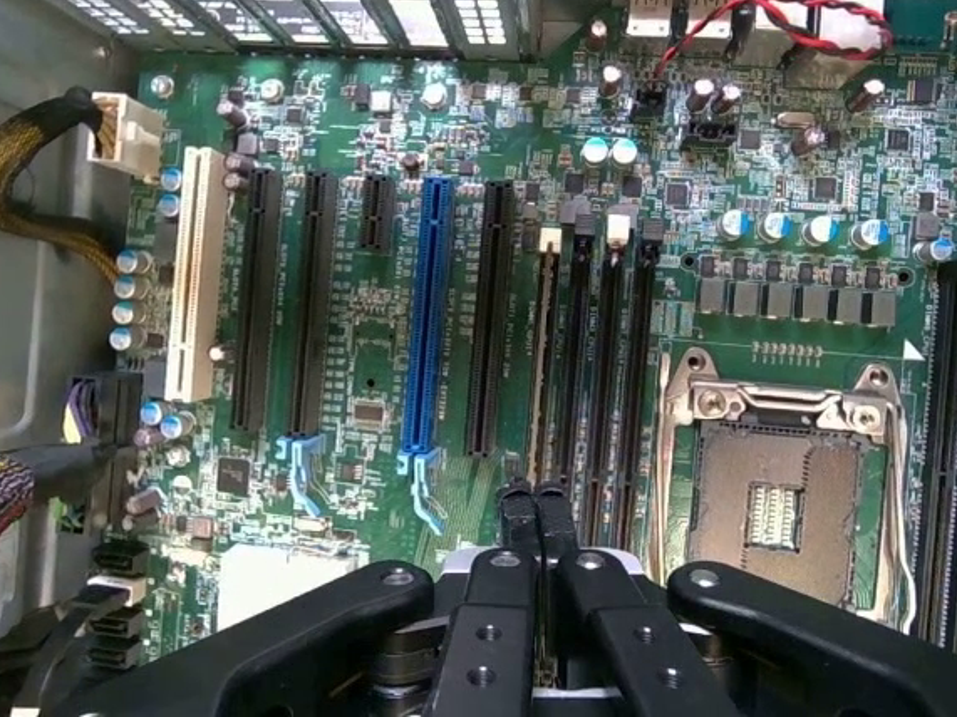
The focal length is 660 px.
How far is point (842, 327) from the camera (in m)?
0.209
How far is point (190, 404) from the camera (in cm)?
23.5
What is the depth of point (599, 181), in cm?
21.9
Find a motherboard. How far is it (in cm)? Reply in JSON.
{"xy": [419, 285], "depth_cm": 21.8}
